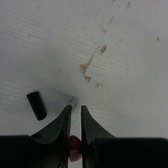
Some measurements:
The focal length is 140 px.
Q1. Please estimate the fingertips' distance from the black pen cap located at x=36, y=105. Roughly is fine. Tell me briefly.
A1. 45 mm.

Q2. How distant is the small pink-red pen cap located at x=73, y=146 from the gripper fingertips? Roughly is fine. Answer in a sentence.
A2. That's about 53 mm.

